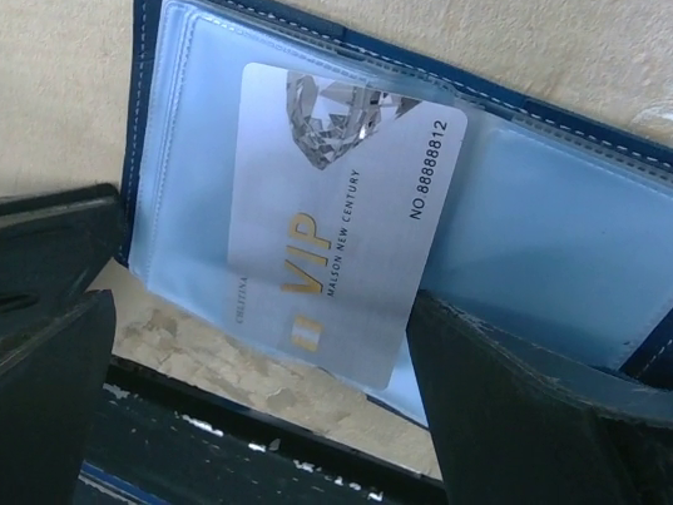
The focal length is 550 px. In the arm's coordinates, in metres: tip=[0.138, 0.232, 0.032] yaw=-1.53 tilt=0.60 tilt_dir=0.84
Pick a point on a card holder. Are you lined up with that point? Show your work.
Card holder: pixel (607, 236)
Spot straight below the gripper: (275, 287)
Offset right in the picture ≈ 0.078 m
Offset up in the picture ≈ 0.029 m
Picture right, in the arm's axes = (cos(yaw), sin(yaw)) = (cos(-1.53), sin(-1.53)) = (0.041, -0.999)
Picture up, in the arm's axes = (-sin(yaw), cos(yaw)) = (0.999, 0.041)
Move = offset right × picture right + offset up × picture up = 0.078 × (0.041, -0.999) + 0.029 × (0.999, 0.041) = (0.032, -0.077) m
New position = tip + move = (0.138, 0.232) + (0.032, -0.077) = (0.170, 0.155) m
Distance to move = √(0.032² + (-0.077)²) = 0.083 m
Lined up (within 0.02 m)? 0.083 ≥ 0.02, so no
